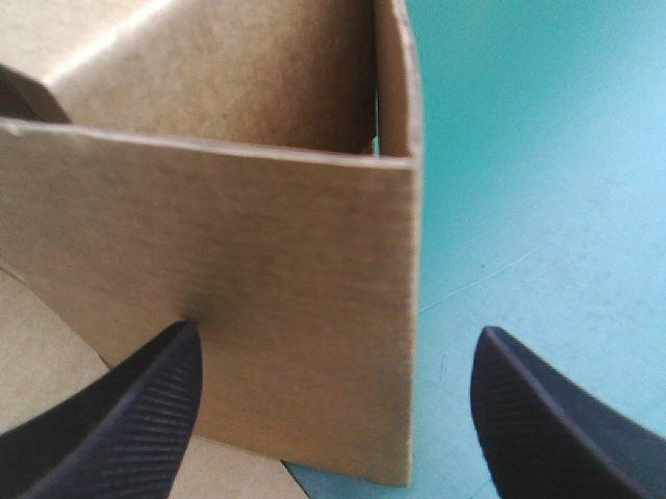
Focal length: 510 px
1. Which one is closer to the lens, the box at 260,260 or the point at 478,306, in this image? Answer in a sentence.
Comparing the box at 260,260 with the point at 478,306, the nearer to the camera is the box at 260,260.
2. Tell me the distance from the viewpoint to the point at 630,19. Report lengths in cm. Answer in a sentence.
Looking through the camera, the point at 630,19 is about 34.9 centimeters away.
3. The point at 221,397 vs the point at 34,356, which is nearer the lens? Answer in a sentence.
In the depth comparison of the point at 221,397 and the point at 34,356, the closer one is the point at 221,397.
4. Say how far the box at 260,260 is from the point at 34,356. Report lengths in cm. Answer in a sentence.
Taking depth into account, the box at 260,260 and the point at 34,356 are 23.0 centimeters apart.
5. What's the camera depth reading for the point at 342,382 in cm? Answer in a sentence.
The range from the camera to the point at 342,382 is 13.4 centimeters.
